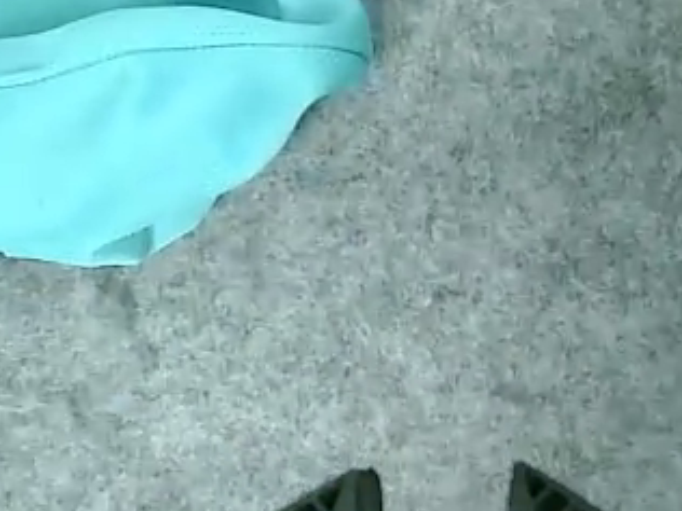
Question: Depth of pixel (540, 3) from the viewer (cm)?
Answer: Its depth is about 23.4 cm.

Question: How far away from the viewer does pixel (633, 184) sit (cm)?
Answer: Looks like 23.1 cm.

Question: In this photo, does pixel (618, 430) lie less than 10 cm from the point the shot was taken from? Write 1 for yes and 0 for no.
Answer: 0

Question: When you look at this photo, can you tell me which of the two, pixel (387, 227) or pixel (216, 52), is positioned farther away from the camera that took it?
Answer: Pixel (387, 227) is further.

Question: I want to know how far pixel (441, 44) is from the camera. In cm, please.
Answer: 23.5 cm.

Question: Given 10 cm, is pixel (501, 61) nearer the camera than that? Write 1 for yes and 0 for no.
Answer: 0

